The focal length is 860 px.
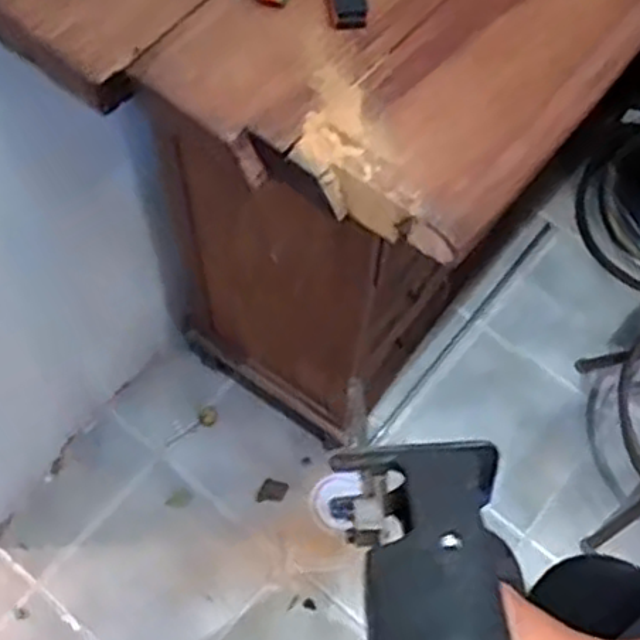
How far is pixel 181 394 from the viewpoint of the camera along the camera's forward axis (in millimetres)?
1629

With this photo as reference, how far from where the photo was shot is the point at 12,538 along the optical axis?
4.984 feet

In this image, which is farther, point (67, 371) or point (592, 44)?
point (67, 371)

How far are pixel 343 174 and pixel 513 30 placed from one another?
0.202m

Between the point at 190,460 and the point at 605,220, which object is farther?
the point at 605,220

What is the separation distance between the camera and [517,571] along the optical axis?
1490 millimetres

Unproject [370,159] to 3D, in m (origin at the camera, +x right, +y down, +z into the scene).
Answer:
(0.039, -0.123, 0.664)

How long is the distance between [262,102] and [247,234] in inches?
16.74

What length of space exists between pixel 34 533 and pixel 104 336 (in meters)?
0.378

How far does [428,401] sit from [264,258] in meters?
0.613

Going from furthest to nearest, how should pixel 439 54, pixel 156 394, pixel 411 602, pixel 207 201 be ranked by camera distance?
pixel 156 394, pixel 207 201, pixel 439 54, pixel 411 602

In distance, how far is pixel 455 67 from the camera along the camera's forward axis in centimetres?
70.0

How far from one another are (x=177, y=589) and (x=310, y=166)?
42.02 inches

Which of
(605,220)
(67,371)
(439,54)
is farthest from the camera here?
(605,220)

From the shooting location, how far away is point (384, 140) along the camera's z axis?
0.673 metres

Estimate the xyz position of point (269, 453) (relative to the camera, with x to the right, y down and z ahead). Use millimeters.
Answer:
(-92, 247, 1592)

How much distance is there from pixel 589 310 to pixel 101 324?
0.967 meters

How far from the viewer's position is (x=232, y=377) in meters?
1.617

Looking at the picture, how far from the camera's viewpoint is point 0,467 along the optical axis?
1450mm

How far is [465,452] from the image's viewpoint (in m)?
0.396

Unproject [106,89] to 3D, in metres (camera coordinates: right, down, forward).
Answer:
(-0.173, -0.187, 0.709)

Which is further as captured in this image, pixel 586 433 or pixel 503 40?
pixel 586 433

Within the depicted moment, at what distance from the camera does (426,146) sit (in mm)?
682
